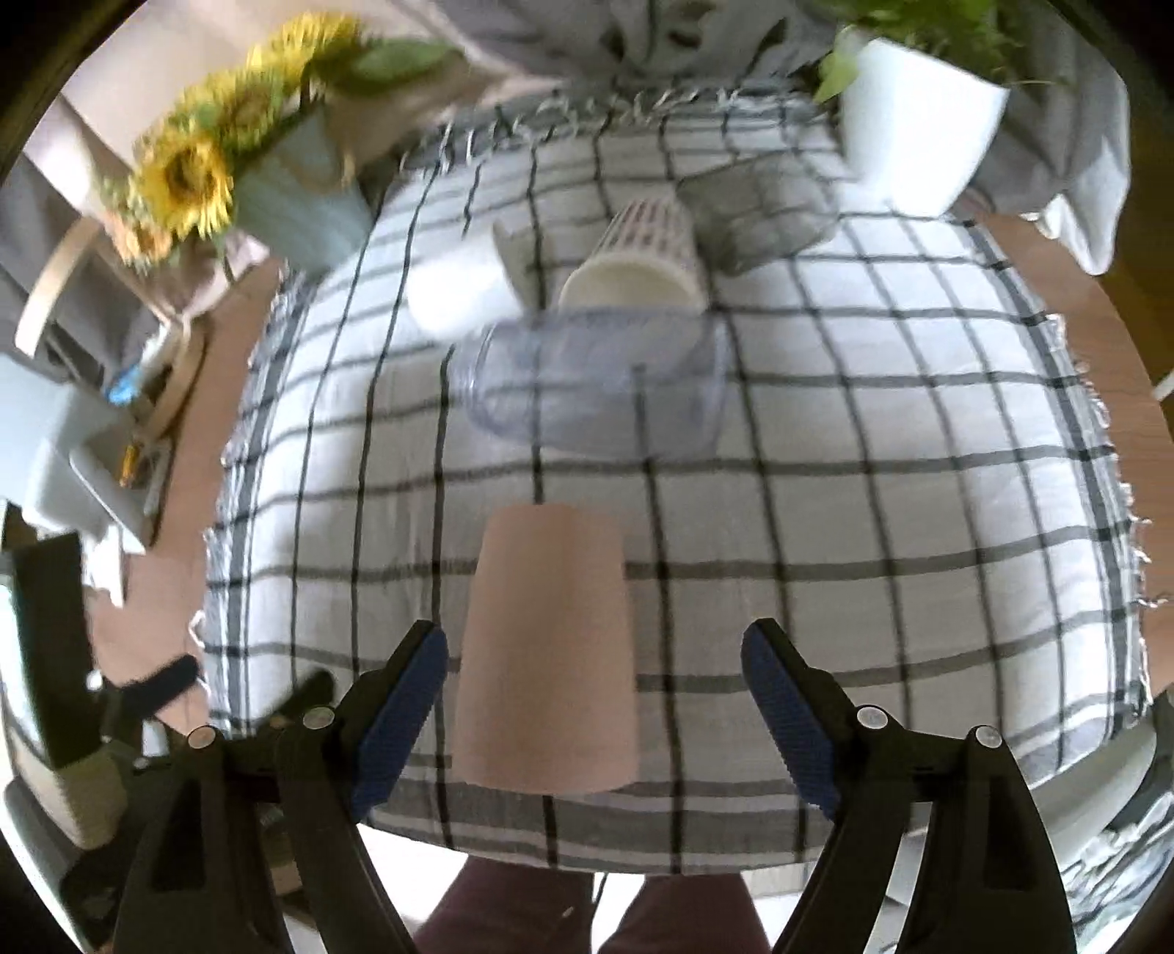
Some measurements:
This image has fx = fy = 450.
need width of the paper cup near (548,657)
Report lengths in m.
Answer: 0.065
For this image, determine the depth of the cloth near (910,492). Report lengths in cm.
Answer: 19.3
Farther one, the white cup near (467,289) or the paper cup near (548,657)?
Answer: white cup
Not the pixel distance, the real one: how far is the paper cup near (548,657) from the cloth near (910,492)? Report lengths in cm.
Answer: 19.5
